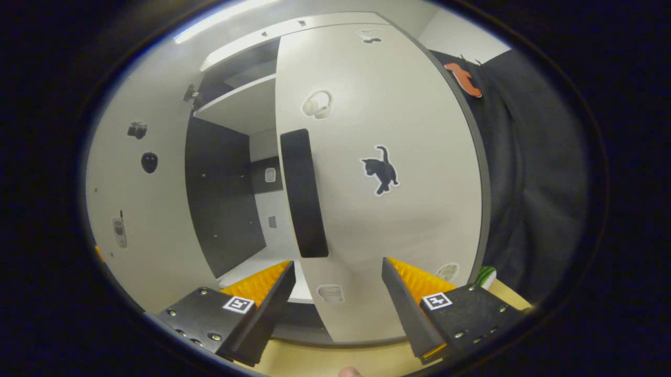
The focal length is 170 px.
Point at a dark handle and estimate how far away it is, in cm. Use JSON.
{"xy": [294, 140], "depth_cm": 15.6}
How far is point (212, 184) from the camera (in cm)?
32.6
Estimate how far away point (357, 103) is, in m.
0.18
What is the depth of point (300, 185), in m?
0.16
